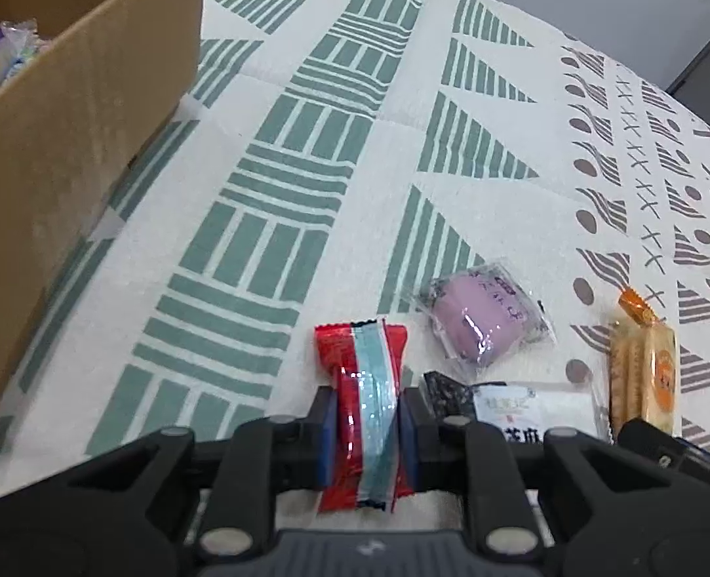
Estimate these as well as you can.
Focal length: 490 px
Is distance camera to pixel (654, 249) smaller than 540mm? Return a boolean. true
checking depth order, pixel (459, 178) or pixel (697, 44) nearer the camera? pixel (459, 178)
How much more distant than pixel (690, 175) is pixel (665, 23), in mm? ~718mm
Looking at this photo, is pixel (207, 530) or pixel (556, 177) farther from where the picture was taken? pixel (556, 177)
What's the straight distance from pixel (690, 175) over to pixel (665, 23), in mm? ~1161mm
dist pixel (459, 178) to pixel (697, 44), in mm? ~1426mm
